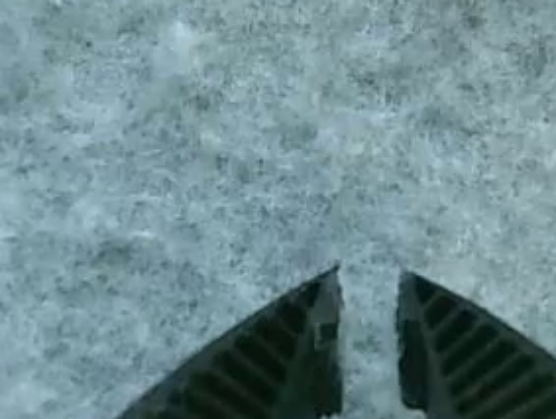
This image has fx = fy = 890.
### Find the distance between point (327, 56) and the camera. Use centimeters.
13.7 cm.

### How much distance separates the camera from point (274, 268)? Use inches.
5.4 in.

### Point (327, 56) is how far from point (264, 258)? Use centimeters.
3.3 cm.

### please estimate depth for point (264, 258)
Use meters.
0.138 m.

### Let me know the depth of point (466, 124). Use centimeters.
13.2 cm.

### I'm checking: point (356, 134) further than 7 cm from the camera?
Yes.

